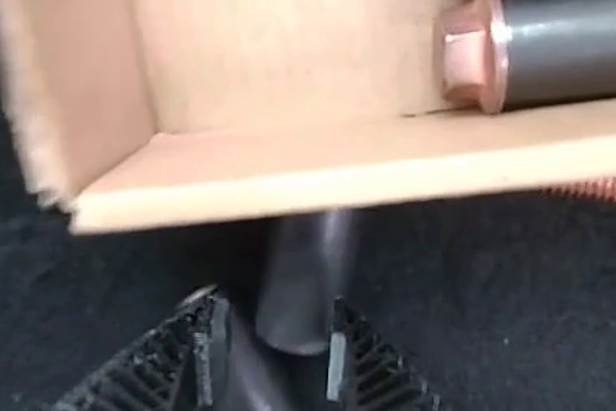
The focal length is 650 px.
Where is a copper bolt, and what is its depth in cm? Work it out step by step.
Pixel: (472, 58)
Opposite edges: (471, 2), (471, 104)
Apparent size = 104 - 2 = 102 px
True size ≈ 2.0 cm
Distance from the camera = focal length * true size / apparent size = 650 * 2.0 / 102 = 12.7 cm
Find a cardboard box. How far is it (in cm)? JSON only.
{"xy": [216, 44], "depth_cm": 14.3}
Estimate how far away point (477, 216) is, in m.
0.137
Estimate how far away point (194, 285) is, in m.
0.157
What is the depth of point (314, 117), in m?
0.144
